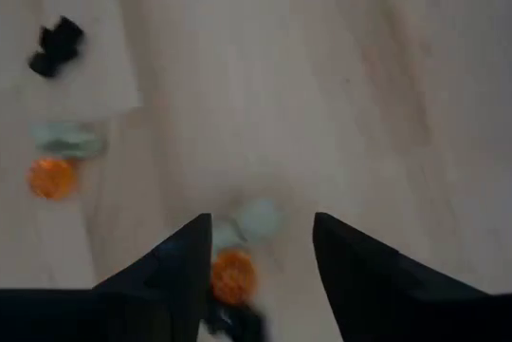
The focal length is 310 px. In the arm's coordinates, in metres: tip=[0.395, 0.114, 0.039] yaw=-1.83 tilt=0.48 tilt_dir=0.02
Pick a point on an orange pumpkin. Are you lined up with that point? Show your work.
Orange pumpkin: pixel (233, 274)
Going straight down, the gripper lands at: (266, 218)
Offset right in the picture ≈ -0.016 m
Offset up in the picture ≈ -0.027 m
Picture right, in the arm's axes = (cos(yaw), sin(yaw)) = (cos(-1.83), sin(-1.83)) = (-0.256, -0.967)
Picture up, in the arm's axes = (-sin(yaw), cos(yaw)) = (0.967, -0.256)
Move = offset right × picture right + offset up × picture up = -0.016 × (-0.256, -0.967) + (-0.027) × (0.967, -0.256) = (-0.022, 0.022) m
Target = tip + move = (0.395, 0.114) + (-0.022, 0.022) = (0.373, 0.136) m
Distance to move = √((-0.022)² + 0.022²) = 0.031 m
Lined up (within 0.02 m)? 0.031 ≥ 0.02, so no
